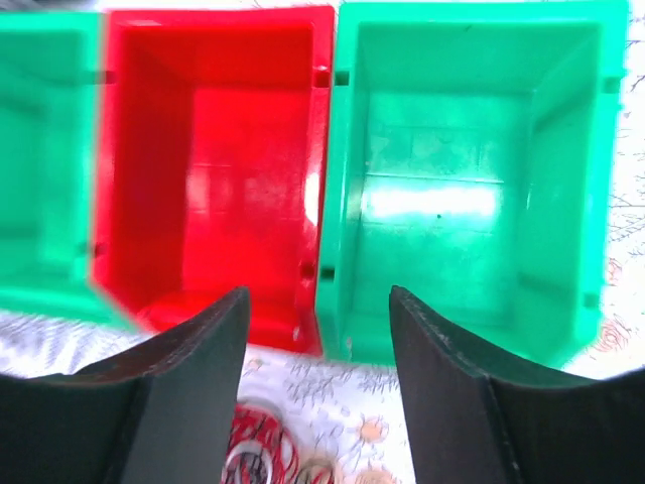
Does the end effector need a leftward or rightward shift to align with the red tray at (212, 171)?
Answer:
left
What is the Euclidean distance from the gripper fingertips to the green bin at (476, 110)? Report lengths in cm.
Answer:
16.8 centimetres
I need the approach-axis distance from the fingertips to the red tray. Report lengths in cm.
Answer:
13.4 centimetres
